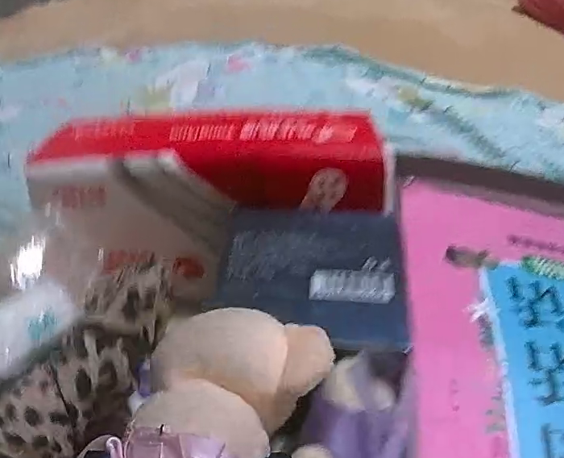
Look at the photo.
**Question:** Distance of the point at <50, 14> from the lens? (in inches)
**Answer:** It's 34.8 in away.

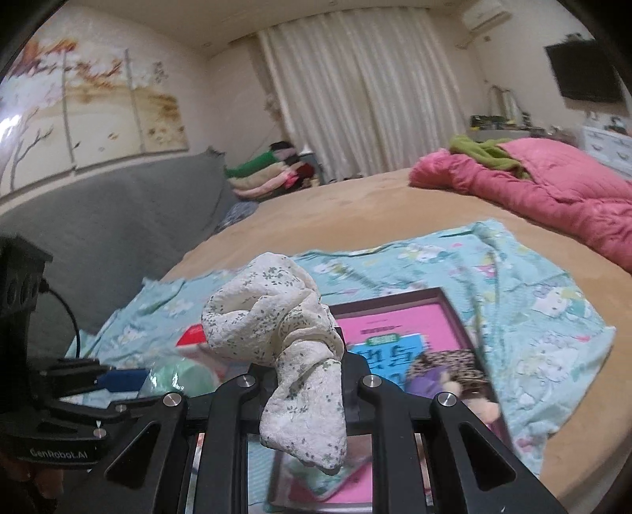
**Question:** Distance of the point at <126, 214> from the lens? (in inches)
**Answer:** It's 32.6 in away.

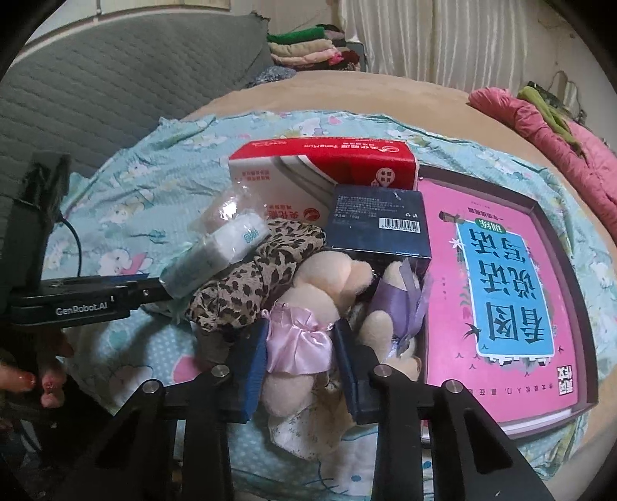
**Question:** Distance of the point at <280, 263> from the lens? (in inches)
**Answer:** It's 5.2 in away.

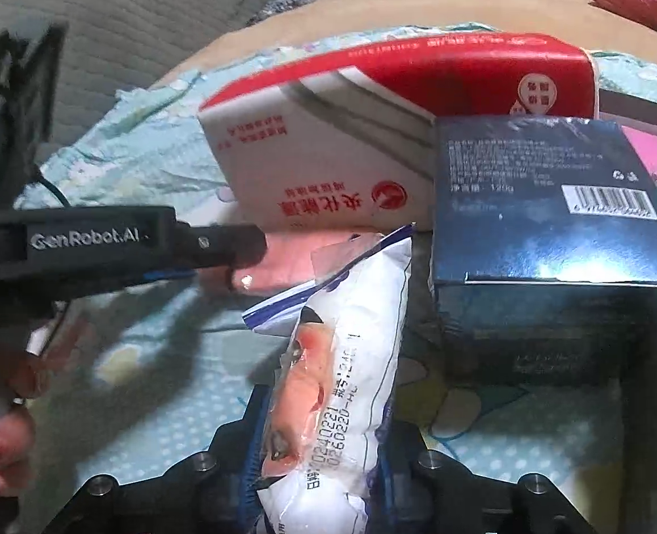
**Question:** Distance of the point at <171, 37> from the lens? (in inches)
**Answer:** It's 30.1 in away.

